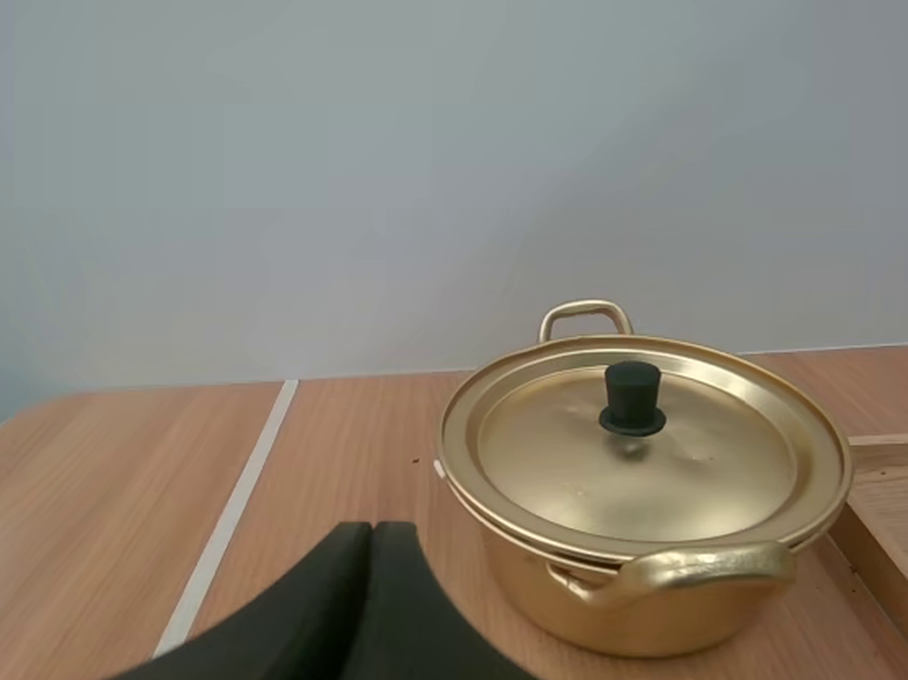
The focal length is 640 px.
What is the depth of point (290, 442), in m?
0.427
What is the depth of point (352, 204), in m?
0.431
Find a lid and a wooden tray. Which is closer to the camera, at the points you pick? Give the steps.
Lid: at (701, 449), depth ≈ 25.7 cm
Wooden tray: at (894, 530), depth ≈ 29.8 cm
Compare the depths: 25.7 < 29.8
Answer: lid
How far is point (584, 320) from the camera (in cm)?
47.2
